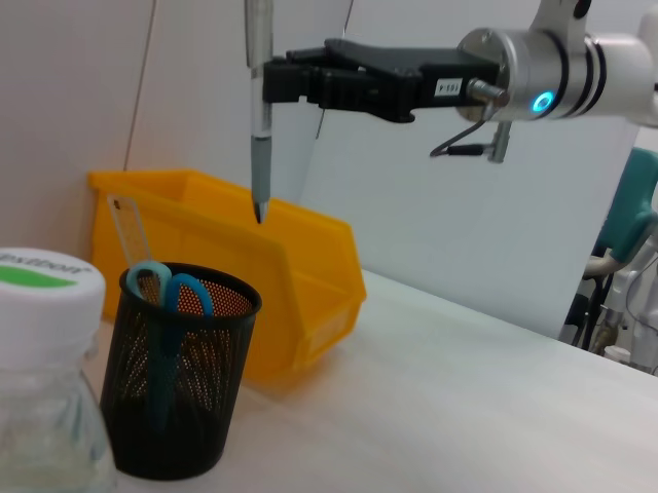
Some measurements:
Checking: how far is pixel <65, 301> from my camera right now?
14.0 centimeters

Where along the depth axis is pixel <343, 236>, counting from the camera?
57.5 centimeters

How far is pixel <137, 233> from me, looking through this camera?
50.5 centimeters

As seen in the photo, which lies farther from the camera: pixel <104, 396> or pixel <580, 137>?
pixel <580, 137>

So how much further back is pixel <472, 138> than pixel <128, 251>, then?
32.4 centimeters

What's the distance between pixel <472, 138> and pixel <343, 236>?
34.6 centimeters

